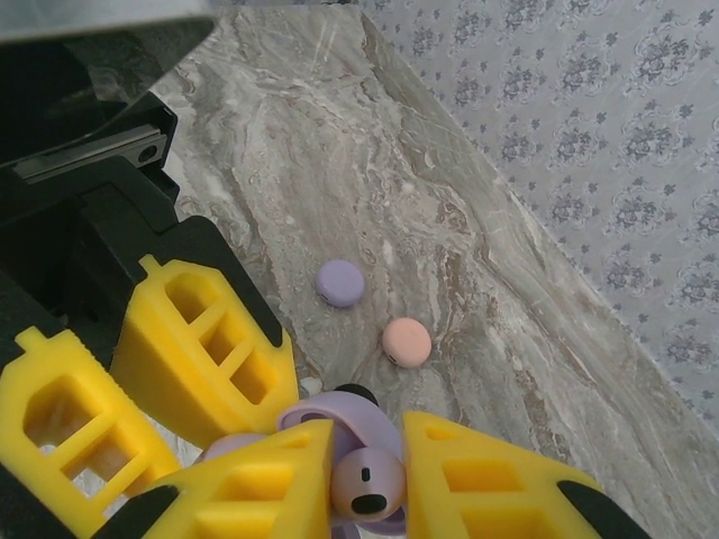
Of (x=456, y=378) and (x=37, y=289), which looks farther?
(x=456, y=378)

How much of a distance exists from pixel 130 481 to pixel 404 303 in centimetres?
39.7

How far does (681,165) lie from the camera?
0.49 metres

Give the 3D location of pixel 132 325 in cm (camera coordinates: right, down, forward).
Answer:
(-5.4, 1.3, 10.3)

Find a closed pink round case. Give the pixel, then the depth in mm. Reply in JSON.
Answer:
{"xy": [406, 341], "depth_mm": 424}

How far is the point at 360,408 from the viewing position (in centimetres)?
10.1

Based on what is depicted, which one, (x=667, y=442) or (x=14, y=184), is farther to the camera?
(x=667, y=442)

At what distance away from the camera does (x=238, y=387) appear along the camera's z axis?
0.11m

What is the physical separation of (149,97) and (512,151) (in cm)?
60.3

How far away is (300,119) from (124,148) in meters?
0.47

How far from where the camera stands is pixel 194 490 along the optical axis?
6.3 cm

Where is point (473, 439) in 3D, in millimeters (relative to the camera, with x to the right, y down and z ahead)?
(20, 30, 77)

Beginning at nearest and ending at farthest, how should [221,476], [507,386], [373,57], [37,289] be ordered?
[221,476] < [37,289] < [507,386] < [373,57]

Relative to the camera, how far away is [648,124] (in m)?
0.50

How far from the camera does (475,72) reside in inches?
25.28

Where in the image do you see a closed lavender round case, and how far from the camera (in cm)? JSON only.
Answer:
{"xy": [339, 282], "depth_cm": 43.0}

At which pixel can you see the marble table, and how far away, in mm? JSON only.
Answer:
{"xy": [472, 225], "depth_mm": 569}

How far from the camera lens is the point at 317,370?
39.7 centimetres

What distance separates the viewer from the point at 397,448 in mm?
96

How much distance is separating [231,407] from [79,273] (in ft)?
0.16
